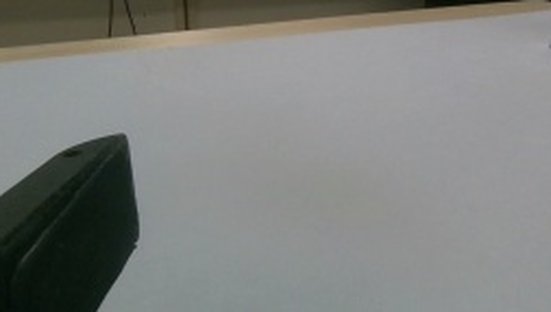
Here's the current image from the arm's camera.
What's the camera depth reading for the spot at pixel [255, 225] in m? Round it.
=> 0.23 metres
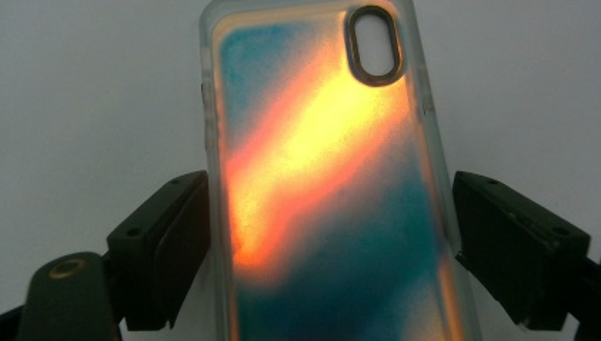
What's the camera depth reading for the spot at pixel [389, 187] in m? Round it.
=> 0.08 metres
